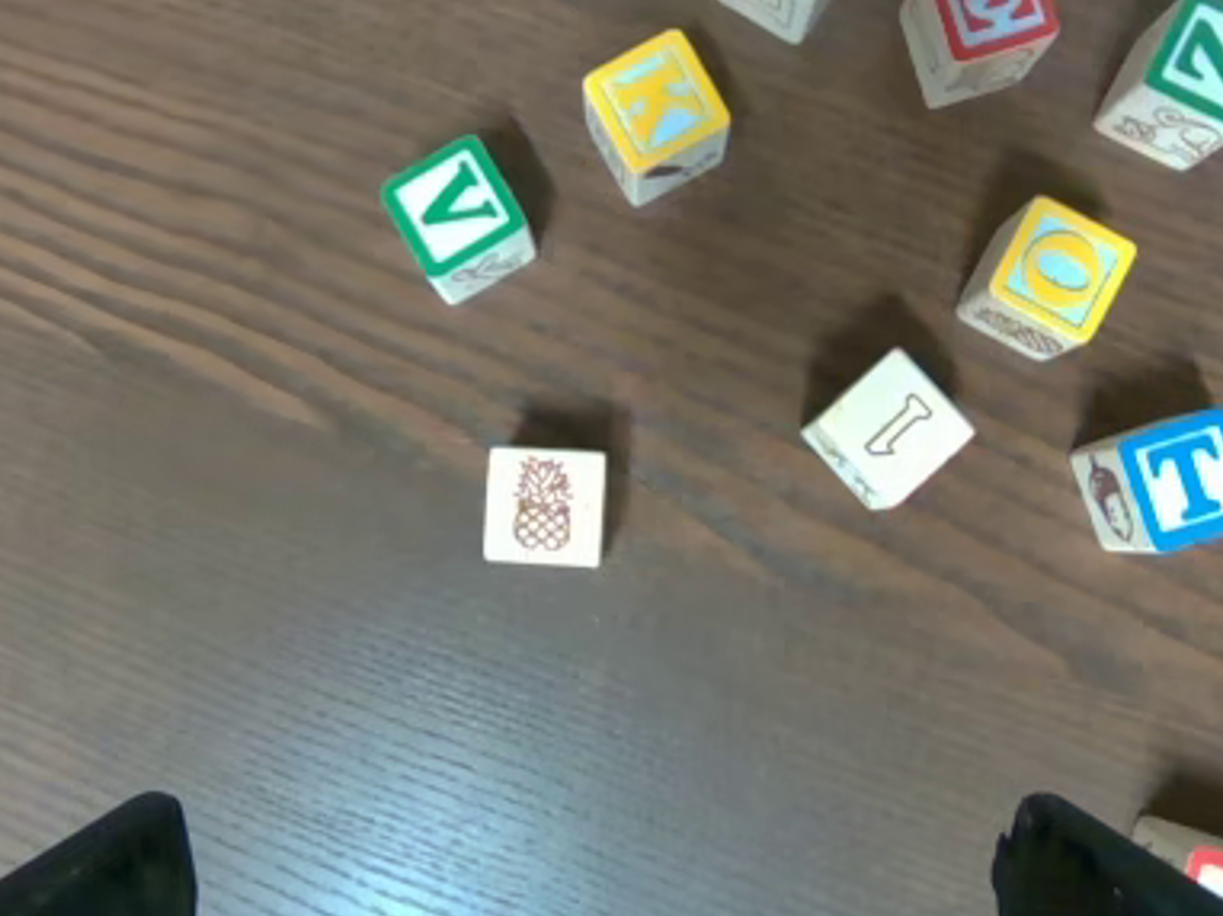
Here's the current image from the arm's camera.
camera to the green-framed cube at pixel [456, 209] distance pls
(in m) The depth is 0.274 meters.
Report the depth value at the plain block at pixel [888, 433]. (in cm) The plain block at pixel [888, 433] sits about 26.6 centimeters away.
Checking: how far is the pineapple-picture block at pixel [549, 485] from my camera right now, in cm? Roughly 27.0 centimeters.
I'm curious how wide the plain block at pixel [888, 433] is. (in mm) Around 32 millimeters across.
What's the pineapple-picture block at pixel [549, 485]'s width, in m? Maybe 0.030 meters.
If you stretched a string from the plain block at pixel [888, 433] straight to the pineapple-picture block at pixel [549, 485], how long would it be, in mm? Roughly 88 millimeters.
